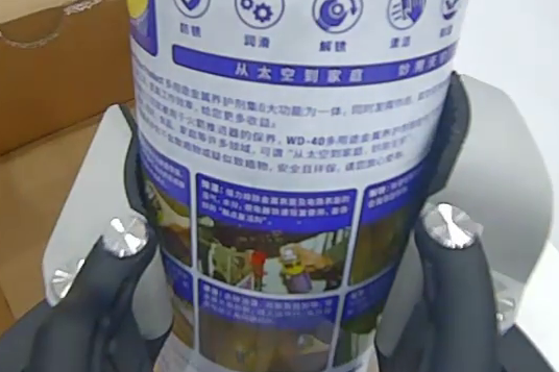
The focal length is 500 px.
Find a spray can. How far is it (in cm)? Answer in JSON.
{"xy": [294, 80], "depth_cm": 7.5}
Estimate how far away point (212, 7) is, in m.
0.07
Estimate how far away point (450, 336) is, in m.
0.07
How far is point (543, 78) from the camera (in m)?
1.61
